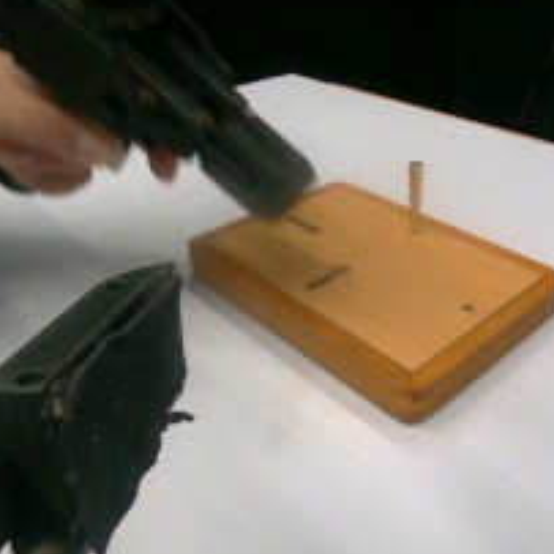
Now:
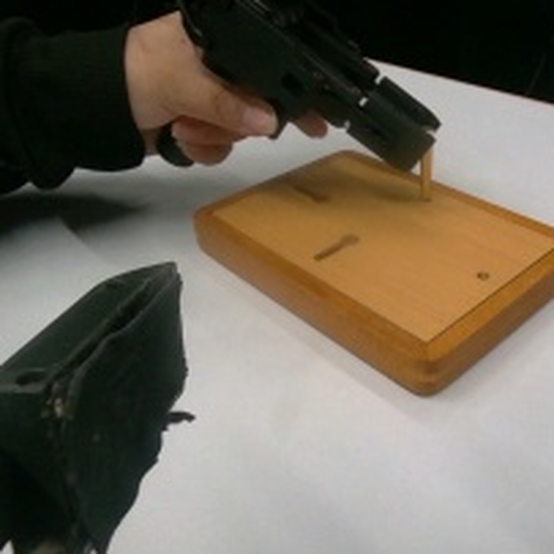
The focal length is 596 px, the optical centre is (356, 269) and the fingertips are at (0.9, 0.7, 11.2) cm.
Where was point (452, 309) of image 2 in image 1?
[438, 339]
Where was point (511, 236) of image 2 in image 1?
[495, 268]
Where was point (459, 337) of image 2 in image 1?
[445, 366]
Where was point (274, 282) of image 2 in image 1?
[266, 310]
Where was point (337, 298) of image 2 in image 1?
[327, 327]
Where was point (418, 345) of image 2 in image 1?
[405, 374]
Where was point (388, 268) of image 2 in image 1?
[377, 299]
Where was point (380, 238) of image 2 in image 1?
[370, 269]
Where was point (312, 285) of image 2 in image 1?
[303, 314]
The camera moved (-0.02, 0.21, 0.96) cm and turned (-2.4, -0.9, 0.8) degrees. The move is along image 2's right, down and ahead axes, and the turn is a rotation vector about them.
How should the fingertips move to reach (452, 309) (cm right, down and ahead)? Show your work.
Match in image 1: (438, 339)
Lens distortion: small
With the camera's turn undone = (438, 339) rotated by (2.4, 0.9, -0.8) degrees = (448, 313)
Shift in x = 448 - 452 = -4 px, too small to triangulate
Estimated depth: about 24.9 cm
Right of the camera = (x - centre x) * depth / focal length = (452 - 356) * 24.9 / 596 = 4.0 cm
Down from the camera = (y - centre y) * depth / focal length = (309 - 269) * 24.9 / 596 = 1.7 cm
Offset = (right, down, depth) - fingertips = (4.0, 1.7, 24.9) - (0.9, 0.7, 11.2) = (3.1, 1.0, 13.7) cm
If I closed now, would that point be between the fingertips? no
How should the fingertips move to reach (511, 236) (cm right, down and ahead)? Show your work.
Match in image 1: (495, 268)
Lens distortion: small
With the camera's turn undone = (495, 268) rotated by (2.4, 0.9, -0.8) degrees = (505, 241)
Shift in x = 505 - 511 = -6 px, too small to triangulate
Estimated depth: about 29.5 cm
Right of the camera = (x - centre x) * depth / focal length = (511 - 356) * 29.5 / 596 = 7.7 cm
Down from the camera = (y - centre y) * depth / focal length = (236 - 269) * 29.5 / 596 = -1.6 cm
Offset = (right, down, depth) - fingertips = (7.7, -1.6, 29.5) - (0.9, 0.7, 11.2) = (6.8, -2.3, 18.3) cm
If I closed now, would that point be between the fingertips? no
